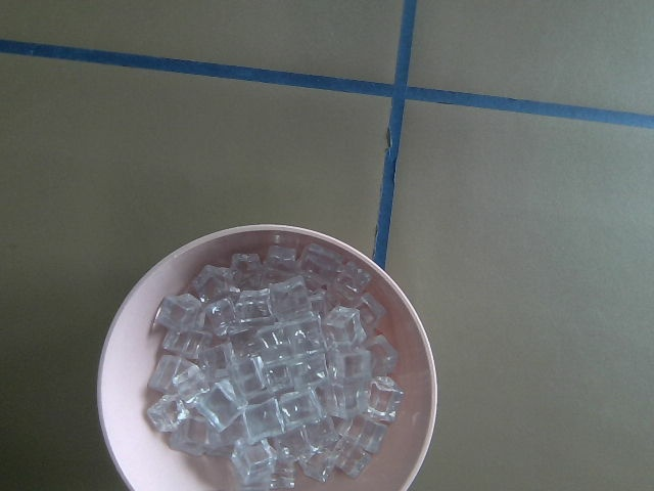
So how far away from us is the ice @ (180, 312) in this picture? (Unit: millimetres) 322
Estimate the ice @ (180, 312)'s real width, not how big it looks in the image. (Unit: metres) 0.031
